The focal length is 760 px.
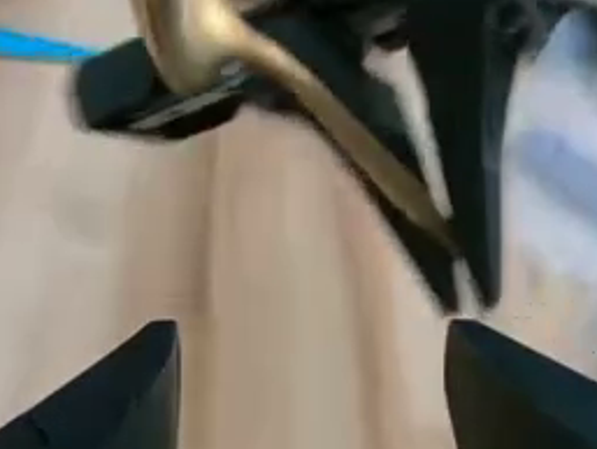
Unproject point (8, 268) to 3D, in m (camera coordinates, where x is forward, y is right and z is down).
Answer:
(0.314, -0.124, 0.019)

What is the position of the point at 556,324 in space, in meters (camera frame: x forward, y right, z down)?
(0.406, 0.135, 0.053)

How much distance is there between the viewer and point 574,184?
46.9cm

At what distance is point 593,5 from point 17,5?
1.468ft

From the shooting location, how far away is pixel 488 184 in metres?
0.188

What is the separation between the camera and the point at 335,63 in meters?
0.194

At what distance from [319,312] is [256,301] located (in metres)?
0.031

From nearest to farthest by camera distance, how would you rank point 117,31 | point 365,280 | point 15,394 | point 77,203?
1. point 15,394
2. point 77,203
3. point 365,280
4. point 117,31

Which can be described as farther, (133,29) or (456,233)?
(133,29)

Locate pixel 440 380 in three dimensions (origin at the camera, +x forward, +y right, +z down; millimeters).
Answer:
(358, 66, 73)

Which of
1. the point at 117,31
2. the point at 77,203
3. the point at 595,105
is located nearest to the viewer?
the point at 77,203

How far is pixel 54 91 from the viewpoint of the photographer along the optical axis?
0.382m

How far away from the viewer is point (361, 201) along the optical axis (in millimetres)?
412

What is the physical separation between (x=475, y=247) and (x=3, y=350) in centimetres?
19.5

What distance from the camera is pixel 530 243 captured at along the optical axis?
1.434 feet

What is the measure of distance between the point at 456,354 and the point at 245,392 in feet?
0.745

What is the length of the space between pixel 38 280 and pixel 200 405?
8.7 centimetres

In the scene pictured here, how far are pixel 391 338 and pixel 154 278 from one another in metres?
0.116

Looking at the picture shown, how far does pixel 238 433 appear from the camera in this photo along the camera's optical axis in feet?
1.006

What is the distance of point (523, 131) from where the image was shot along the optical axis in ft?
1.605

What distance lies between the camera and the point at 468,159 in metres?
0.186

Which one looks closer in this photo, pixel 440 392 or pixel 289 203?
pixel 440 392

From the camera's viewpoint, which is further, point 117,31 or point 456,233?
point 117,31
